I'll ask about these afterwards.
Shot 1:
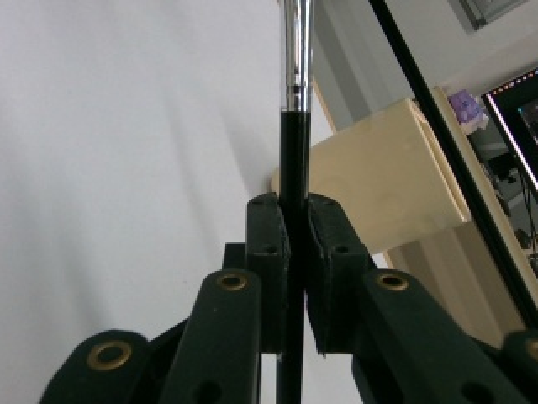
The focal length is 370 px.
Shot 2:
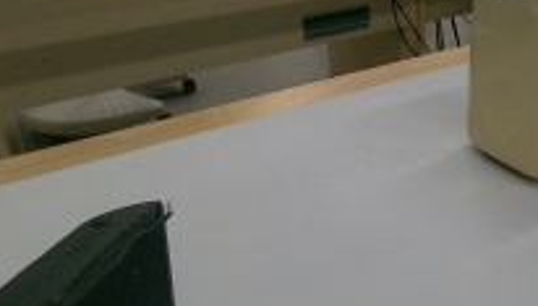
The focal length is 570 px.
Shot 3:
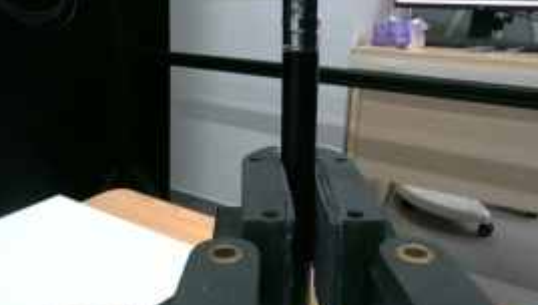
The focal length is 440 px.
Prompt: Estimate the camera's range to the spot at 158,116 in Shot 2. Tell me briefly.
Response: Looks like 194 centimetres.

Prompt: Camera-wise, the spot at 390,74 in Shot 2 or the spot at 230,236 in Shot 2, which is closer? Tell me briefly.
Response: The nearer one is the spot at 230,236 in Shot 2.

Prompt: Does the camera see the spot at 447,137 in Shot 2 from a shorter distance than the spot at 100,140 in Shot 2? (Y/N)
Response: Y.

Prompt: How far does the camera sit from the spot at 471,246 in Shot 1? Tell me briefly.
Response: Looks like 128 centimetres.

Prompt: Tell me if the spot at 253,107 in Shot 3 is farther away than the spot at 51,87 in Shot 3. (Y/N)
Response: Y.

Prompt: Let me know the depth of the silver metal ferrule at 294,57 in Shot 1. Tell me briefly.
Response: Close to 8 centimetres.

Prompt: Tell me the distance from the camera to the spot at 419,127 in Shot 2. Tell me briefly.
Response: Approximately 41 centimetres.

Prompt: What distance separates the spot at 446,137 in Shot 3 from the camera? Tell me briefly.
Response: Its depth is about 130 centimetres.

